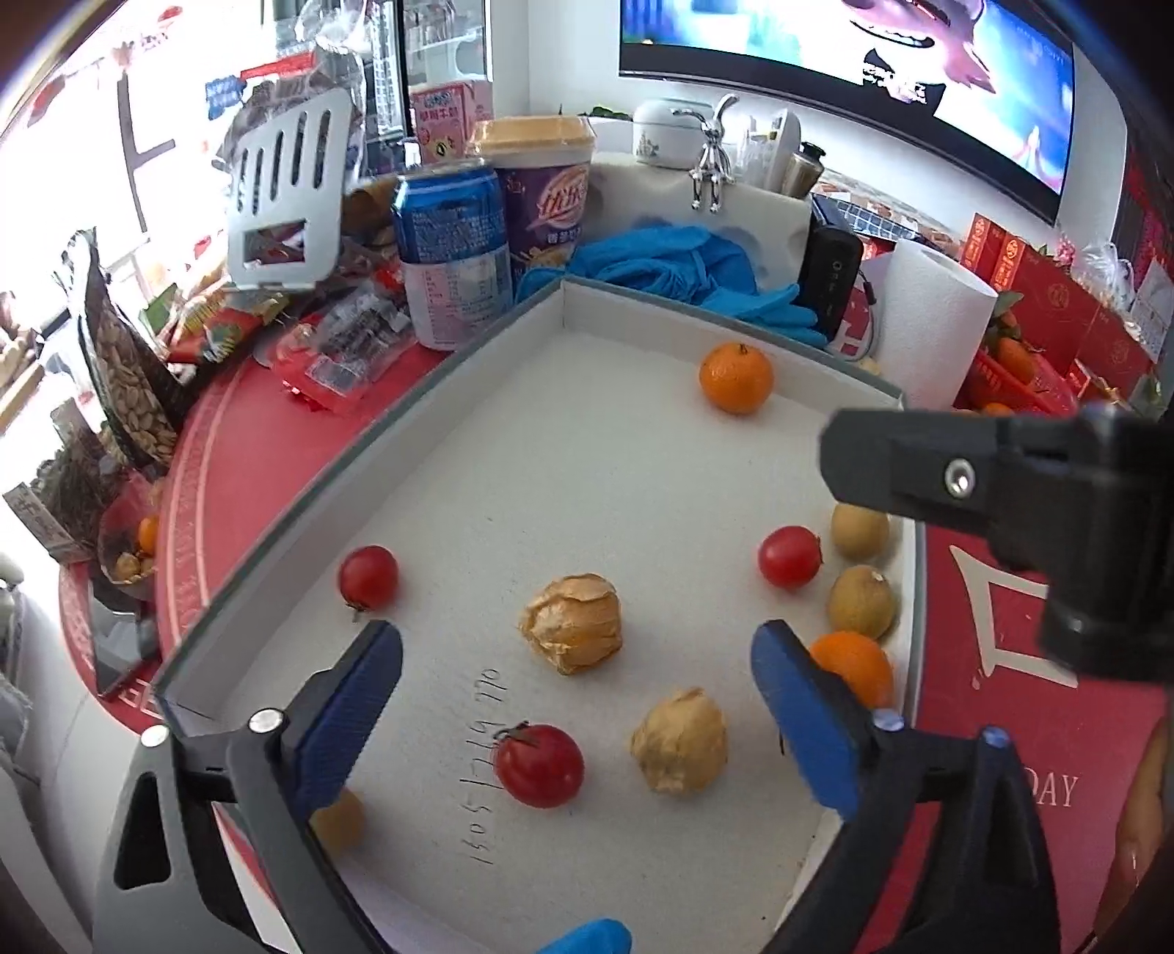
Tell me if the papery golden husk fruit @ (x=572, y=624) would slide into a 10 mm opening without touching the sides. nope
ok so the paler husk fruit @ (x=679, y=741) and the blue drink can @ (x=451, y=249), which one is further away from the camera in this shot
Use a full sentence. Of the paler husk fruit @ (x=679, y=741) and the blue drink can @ (x=451, y=249), the more distant from the viewpoint is the blue drink can.
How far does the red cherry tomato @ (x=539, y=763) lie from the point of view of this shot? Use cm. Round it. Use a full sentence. From the viewpoint of this photo, the red cherry tomato @ (x=539, y=763) is 10 cm away.
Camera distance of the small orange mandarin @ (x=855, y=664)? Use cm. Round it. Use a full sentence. The camera sees the small orange mandarin @ (x=855, y=664) at a depth of 10 cm.
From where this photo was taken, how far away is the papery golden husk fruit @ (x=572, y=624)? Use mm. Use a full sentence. The camera is separated from the papery golden husk fruit @ (x=572, y=624) by 120 mm.
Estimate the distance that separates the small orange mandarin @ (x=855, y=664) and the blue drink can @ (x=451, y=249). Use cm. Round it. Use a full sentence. The 3D distance between the small orange mandarin @ (x=855, y=664) and the blue drink can @ (x=451, y=249) comes to 24 cm.
